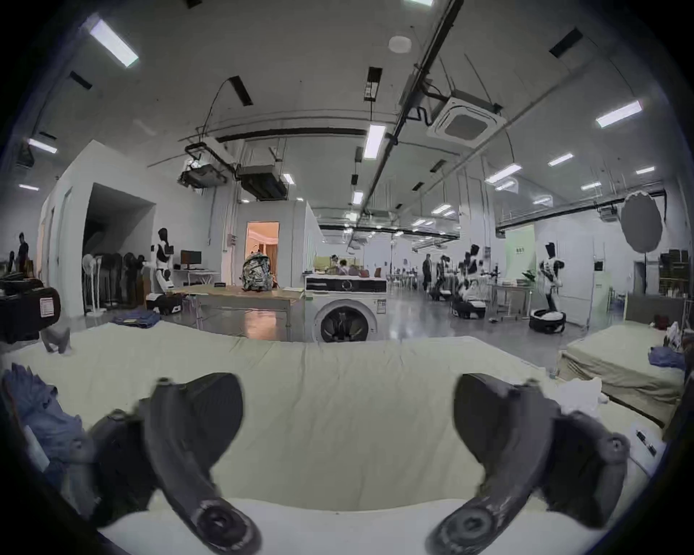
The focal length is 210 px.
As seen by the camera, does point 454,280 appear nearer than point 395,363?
No

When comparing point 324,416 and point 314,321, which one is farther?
point 314,321

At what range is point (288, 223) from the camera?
620.5 cm

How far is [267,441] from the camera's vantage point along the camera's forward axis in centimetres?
29.5

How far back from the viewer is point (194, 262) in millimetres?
4519

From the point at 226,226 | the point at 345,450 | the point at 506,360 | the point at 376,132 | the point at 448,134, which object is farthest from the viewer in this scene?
the point at 226,226

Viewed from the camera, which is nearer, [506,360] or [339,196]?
[506,360]

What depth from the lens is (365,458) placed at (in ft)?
0.90

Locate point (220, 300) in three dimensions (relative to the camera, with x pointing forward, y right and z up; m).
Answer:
(1.204, -0.847, -0.155)

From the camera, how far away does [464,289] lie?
3.95m

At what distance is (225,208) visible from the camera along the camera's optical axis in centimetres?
530.0

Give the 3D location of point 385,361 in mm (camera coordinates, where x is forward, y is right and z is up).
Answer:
(699, 139, -304)

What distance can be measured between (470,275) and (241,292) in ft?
13.65

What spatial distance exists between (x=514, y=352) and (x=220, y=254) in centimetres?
691.2

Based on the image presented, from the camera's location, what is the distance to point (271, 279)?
1.40 metres

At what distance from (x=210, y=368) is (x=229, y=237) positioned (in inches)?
245.58

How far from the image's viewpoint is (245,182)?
4.82 metres

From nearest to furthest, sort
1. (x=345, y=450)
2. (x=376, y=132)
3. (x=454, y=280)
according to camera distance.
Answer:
(x=345, y=450)
(x=376, y=132)
(x=454, y=280)

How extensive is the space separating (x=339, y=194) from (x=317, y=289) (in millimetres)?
7676

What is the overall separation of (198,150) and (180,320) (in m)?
4.26

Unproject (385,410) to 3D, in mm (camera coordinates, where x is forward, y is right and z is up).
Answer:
(419, 93, -316)

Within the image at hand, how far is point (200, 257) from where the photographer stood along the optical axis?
4.76 metres

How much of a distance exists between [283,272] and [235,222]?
91.44 inches
